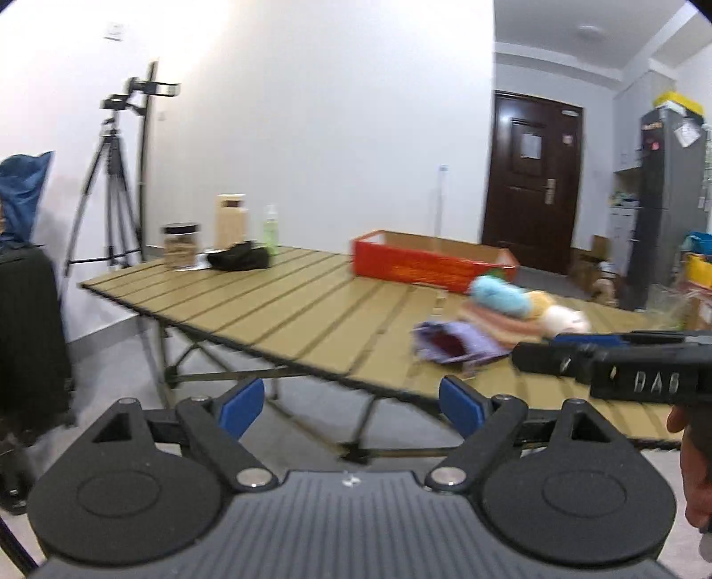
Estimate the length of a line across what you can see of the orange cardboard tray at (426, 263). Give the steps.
Real span: about 32.7 cm
Opposite edges: (350, 249), (515, 277)
Apparent span = sqrt((515 - 350)^2 + (277 - 249)^2) = 167 px
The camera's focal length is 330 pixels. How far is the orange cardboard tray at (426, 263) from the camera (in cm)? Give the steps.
Depth = focal length * real span / apparent span = 330 * 32.7 / 167 = 64.6 cm
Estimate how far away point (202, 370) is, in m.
1.146
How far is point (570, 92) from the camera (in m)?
2.761
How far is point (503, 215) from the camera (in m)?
3.579
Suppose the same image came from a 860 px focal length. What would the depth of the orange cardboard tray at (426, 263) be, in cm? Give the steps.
Depth = focal length * real span / apparent span = 860 * 32.7 / 167 = 168.4 cm
